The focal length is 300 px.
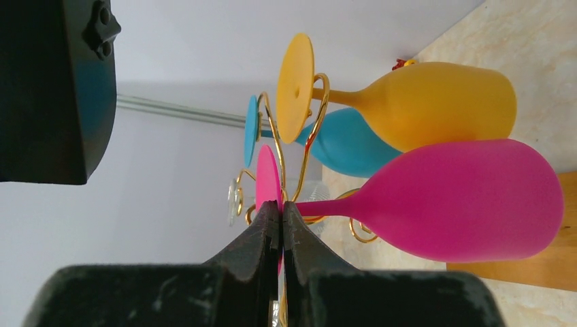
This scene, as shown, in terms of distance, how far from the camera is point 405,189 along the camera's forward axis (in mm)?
166

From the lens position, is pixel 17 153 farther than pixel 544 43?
No

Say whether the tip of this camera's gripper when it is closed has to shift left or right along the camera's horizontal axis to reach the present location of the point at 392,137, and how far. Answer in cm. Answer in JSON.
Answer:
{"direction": "right", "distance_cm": 8.0}

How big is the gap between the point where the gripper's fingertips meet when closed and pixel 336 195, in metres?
0.72

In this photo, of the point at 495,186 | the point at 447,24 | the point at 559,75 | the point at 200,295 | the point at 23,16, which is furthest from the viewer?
the point at 447,24

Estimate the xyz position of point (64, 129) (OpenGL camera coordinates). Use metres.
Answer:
(-0.089, 0.014, -0.115)

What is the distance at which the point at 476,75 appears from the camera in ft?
0.72

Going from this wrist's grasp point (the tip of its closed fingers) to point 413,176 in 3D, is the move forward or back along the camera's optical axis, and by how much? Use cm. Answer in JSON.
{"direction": "forward", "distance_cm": 1.9}

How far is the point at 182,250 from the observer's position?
2.742 ft

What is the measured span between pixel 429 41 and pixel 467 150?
477mm

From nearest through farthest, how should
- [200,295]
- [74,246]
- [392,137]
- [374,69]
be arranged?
1. [200,295]
2. [392,137]
3. [374,69]
4. [74,246]

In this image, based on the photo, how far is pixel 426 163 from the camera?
17.1cm

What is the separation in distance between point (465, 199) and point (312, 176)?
0.86 meters

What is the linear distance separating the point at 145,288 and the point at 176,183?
0.90m

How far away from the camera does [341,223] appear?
79.4cm

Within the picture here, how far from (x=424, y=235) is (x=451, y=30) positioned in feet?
1.63

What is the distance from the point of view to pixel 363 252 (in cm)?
68.2

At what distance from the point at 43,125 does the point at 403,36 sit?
58.8 cm

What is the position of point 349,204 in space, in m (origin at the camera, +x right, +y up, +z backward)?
(0.036, -0.023, -0.175)

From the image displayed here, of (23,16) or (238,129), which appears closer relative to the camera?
(23,16)

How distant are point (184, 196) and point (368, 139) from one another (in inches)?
27.65

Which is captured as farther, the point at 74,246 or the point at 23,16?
the point at 74,246

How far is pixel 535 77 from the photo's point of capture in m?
0.37

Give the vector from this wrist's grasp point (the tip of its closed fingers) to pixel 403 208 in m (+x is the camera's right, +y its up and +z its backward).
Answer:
(0.068, -0.004, -0.015)

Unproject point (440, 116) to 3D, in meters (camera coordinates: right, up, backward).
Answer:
(0.105, 0.034, -0.203)

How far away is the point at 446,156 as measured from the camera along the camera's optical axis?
0.559 feet

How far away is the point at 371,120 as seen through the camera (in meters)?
0.22
